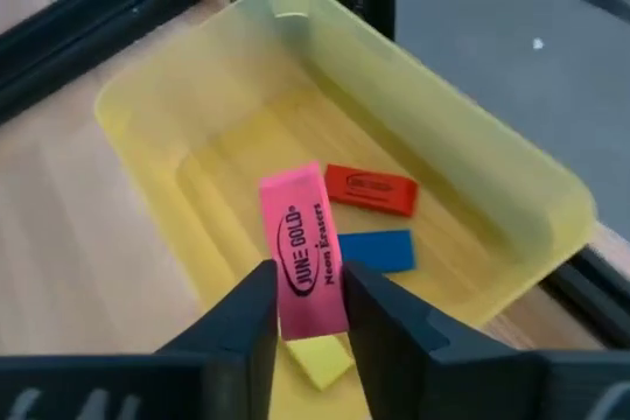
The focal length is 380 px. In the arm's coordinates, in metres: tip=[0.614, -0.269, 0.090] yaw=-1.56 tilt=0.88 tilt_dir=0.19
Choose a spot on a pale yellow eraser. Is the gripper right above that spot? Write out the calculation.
Pale yellow eraser: pixel (319, 355)
Where the gripper would land: (316, 274)
Error right in the image ≈ -0.009 m
Error up in the image ≈ -0.010 m
Image right, in the arm's axes = (cos(yaw), sin(yaw)) = (cos(-1.56), sin(-1.56)) = (0.011, -1.000)
Image up, in the arm's axes = (-sin(yaw), cos(yaw)) = (1.000, 0.011)
Move = error right × image right + error up × image up = -0.009 × (0.011, -1.000) + (-0.010) × (1.000, 0.011) = (-0.010, 0.009) m
Target = tip + move = (0.614, -0.269) + (-0.010, 0.009) = (0.604, -0.260) m
Length of the move = √((-0.010)² + 0.009²) = 0.013 m
Lined up (within 0.02 m)? 0.013 < 0.02, so yes
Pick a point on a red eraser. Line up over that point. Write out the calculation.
Red eraser: pixel (371, 189)
Where the gripper would land: (316, 274)
Error right in the image ≈ 0.024 m
Error up in the image ≈ 0.071 m
Image right, in the arm's axes = (cos(yaw), sin(yaw)) = (cos(-1.56), sin(-1.56)) = (0.011, -1.000)
Image up, in the arm's axes = (-sin(yaw), cos(yaw)) = (1.000, 0.011)
Move = error right × image right + error up × image up = 0.024 × (0.011, -1.000) + 0.071 × (1.000, 0.011) = (0.071, -0.023) m
Target = tip + move = (0.614, -0.269) + (0.071, -0.023) = (0.685, -0.292) m
Length of the move = √(0.071² + (-0.023)²) = 0.075 m
Already lined up (within 0.02 m)? 0.075 ≥ 0.02, so no
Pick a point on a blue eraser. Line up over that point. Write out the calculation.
Blue eraser: pixel (376, 250)
Where the gripper would land: (316, 274)
Error right in the image ≈ 0.022 m
Error up in the image ≈ 0.038 m
Image right, in the arm's axes = (cos(yaw), sin(yaw)) = (cos(-1.56), sin(-1.56)) = (0.011, -1.000)
Image up, in the arm's axes = (-sin(yaw), cos(yaw)) = (1.000, 0.011)
Move = error right × image right + error up × image up = 0.022 × (0.011, -1.000) + 0.038 × (1.000, 0.011) = (0.038, -0.022) m
Target = tip + move = (0.614, -0.269) + (0.038, -0.022) = (0.652, -0.291) m
Length of the move = √(0.038² + (-0.022)²) = 0.044 m
Already lined up (within 0.02 m)? 0.044 ≥ 0.02, so no
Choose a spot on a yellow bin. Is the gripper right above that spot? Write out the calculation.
Yellow bin: pixel (482, 198)
Where the gripper would land: (316, 274)
Error right in the image ≈ 0.071 m
Error up in the image ≈ 0.051 m
Image right, in the arm's axes = (cos(yaw), sin(yaw)) = (cos(-1.56), sin(-1.56)) = (0.011, -1.000)
Image up, in the arm's axes = (-sin(yaw), cos(yaw)) = (1.000, 0.011)
Move = error right × image right + error up × image up = 0.071 × (0.011, -1.000) + 0.051 × (1.000, 0.011) = (0.052, -0.070) m
Target = tip + move = (0.614, -0.269) + (0.052, -0.070) = (0.666, -0.339) m
Length of the move = √(0.052² + (-0.070)²) = 0.087 m
Lined up (within 0.02 m)? 0.087 ≥ 0.02, so no
